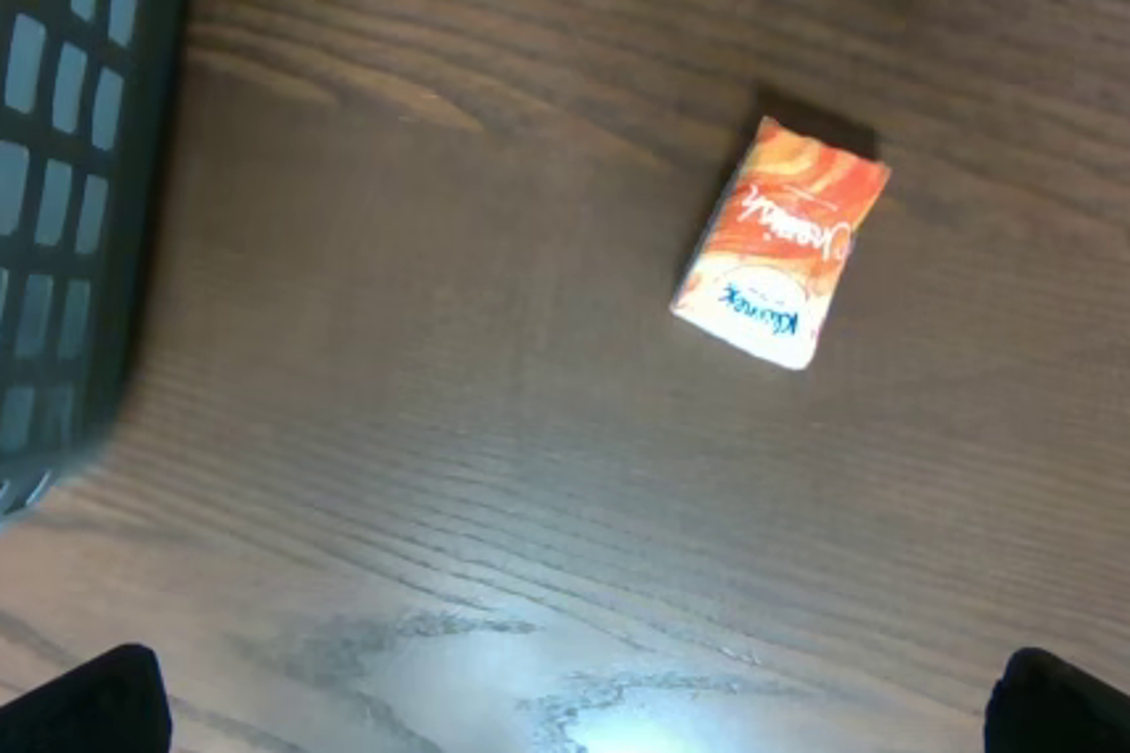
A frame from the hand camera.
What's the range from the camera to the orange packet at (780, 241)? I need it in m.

0.285 metres

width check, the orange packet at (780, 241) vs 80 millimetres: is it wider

no

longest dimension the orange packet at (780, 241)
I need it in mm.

74 millimetres

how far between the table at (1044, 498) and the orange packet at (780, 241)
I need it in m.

0.139 metres

